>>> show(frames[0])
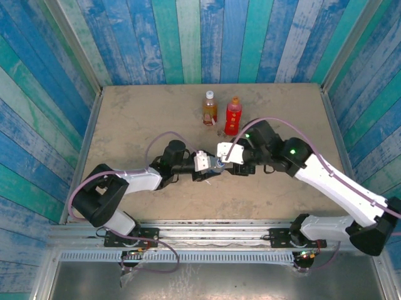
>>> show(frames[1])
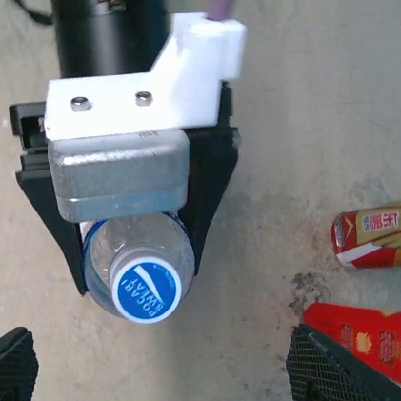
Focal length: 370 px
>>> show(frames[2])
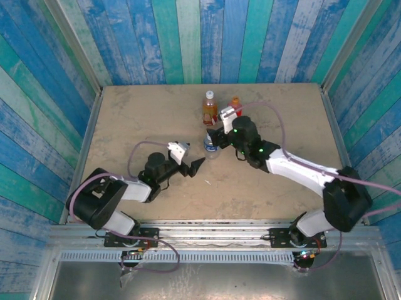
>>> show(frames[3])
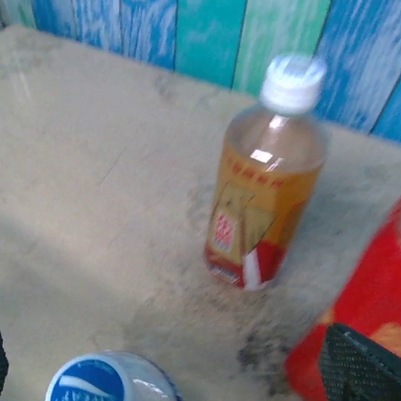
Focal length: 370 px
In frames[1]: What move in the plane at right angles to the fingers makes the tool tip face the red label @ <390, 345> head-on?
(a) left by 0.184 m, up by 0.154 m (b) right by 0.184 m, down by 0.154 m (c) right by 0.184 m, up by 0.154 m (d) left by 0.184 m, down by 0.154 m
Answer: (b) right by 0.184 m, down by 0.154 m
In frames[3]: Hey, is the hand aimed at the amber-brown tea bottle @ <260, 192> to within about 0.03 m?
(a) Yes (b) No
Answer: (b) No
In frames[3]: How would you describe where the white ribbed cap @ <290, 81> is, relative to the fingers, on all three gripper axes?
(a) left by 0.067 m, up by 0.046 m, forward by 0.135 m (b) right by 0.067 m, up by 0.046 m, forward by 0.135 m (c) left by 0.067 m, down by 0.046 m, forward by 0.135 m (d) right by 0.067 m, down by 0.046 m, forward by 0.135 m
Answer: (b) right by 0.067 m, up by 0.046 m, forward by 0.135 m
